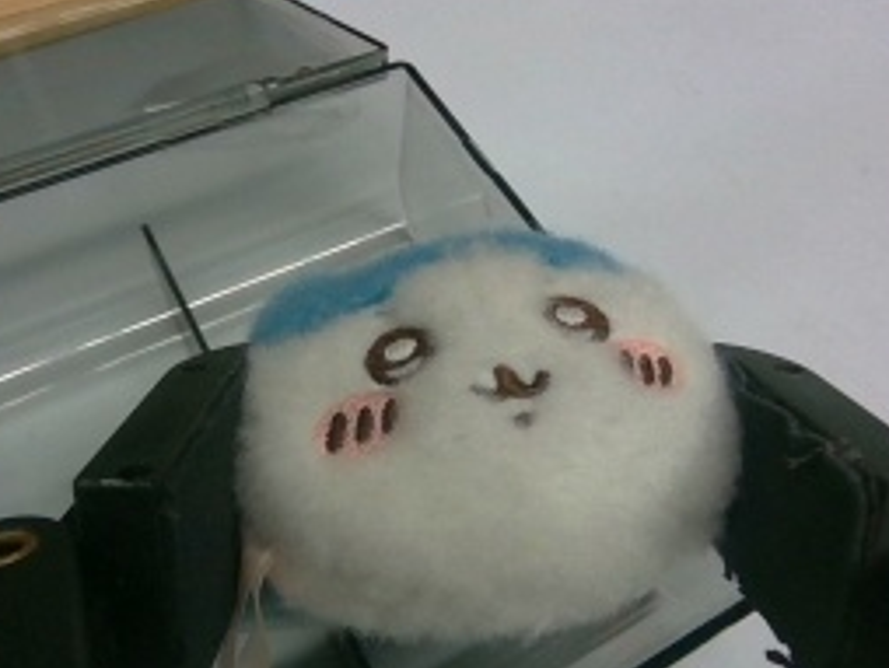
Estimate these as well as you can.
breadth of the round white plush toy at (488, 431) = 2.0 inches
